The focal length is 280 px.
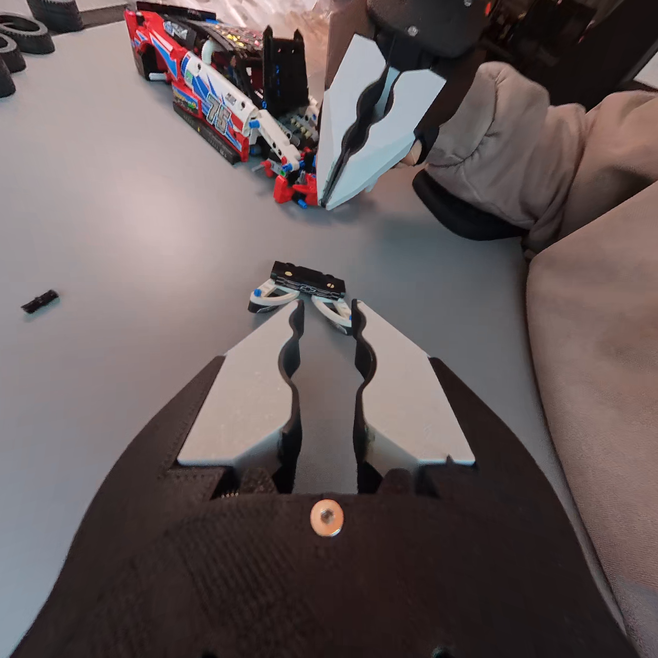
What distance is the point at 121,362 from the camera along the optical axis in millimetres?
151

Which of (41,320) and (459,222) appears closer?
(41,320)

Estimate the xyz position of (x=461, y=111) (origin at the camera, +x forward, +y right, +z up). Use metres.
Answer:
(0.259, 0.125, 0.204)

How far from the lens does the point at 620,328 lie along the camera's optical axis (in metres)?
0.207

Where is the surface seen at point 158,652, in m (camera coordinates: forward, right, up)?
(0.037, -0.023, -0.043)

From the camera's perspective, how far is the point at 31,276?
160 mm

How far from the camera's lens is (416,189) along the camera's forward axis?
0.351 meters

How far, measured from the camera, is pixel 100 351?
5.95 inches

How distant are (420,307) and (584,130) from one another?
266mm

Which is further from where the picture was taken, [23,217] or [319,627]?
[23,217]

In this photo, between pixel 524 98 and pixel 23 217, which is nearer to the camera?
pixel 23 217

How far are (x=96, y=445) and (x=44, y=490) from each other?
0.022 meters

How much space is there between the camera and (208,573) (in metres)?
0.043

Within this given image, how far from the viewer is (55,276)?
0.164 m

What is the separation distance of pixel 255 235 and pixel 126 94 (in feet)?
0.707

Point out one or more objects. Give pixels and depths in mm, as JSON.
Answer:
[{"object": "small sub-assembly", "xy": [308, 284], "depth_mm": 196}]

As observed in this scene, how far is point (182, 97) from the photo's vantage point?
0.271 metres

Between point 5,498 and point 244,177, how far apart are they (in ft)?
0.884
